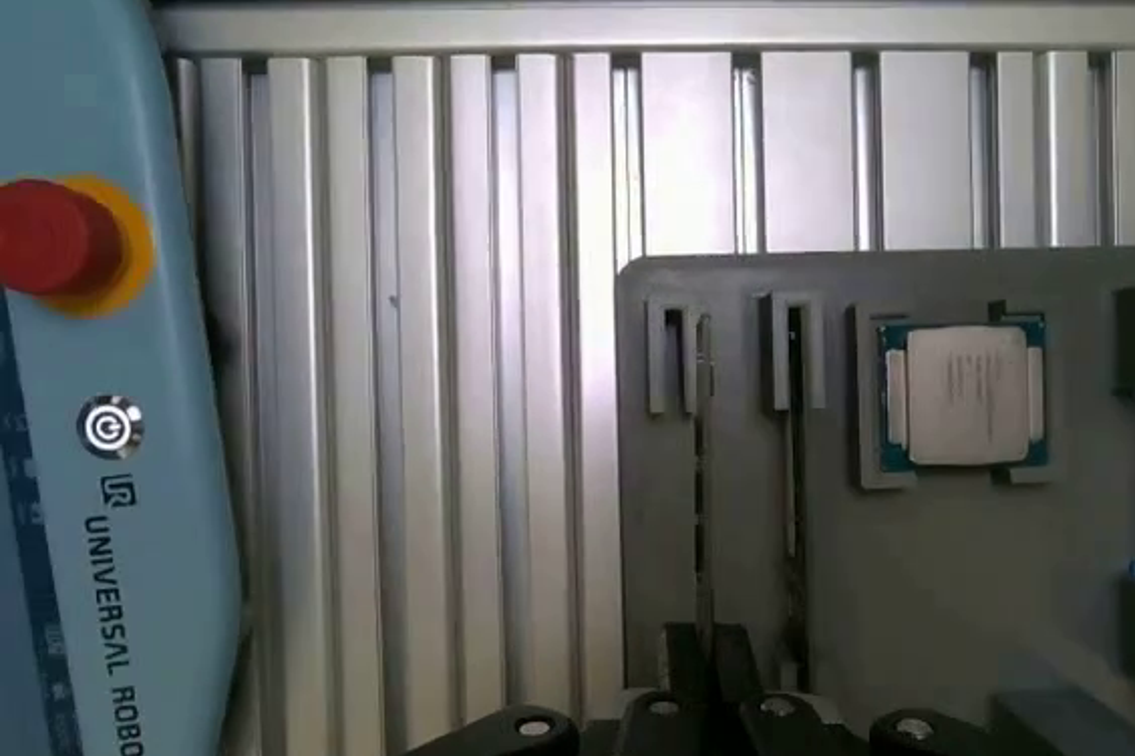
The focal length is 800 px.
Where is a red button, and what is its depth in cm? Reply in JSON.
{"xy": [61, 240], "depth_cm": 19.4}
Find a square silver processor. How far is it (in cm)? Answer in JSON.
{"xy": [962, 385], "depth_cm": 24.1}
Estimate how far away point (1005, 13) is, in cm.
26.3
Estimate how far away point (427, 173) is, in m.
0.258
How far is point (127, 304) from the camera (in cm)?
21.4
